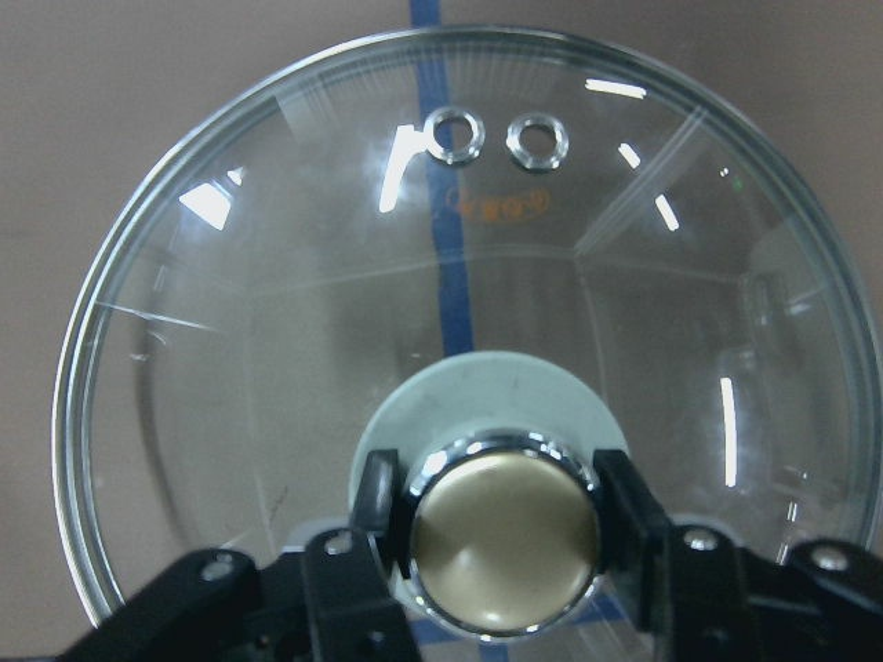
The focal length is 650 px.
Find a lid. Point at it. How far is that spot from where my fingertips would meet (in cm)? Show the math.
Where the fingertips would meet: at (499, 485), depth ≈ 15.9 cm
Lid: at (424, 196), depth ≈ 20.2 cm
Ahead = object depth - fingertip depth = 20.2 - 15.9 = 4.3 cm
Right of the fingertips ≈ -2.0 cm
Down from the fingertips ≈ -8.0 cm
Total distance = sqrt(ahead^2 + right^2 + down^2) = sqrt(4.3^2 + (-2.0)^2 + (-8.0)^2) = 9.3 cm
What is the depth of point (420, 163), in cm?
19.8
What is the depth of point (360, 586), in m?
0.09
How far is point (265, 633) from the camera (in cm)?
10.1
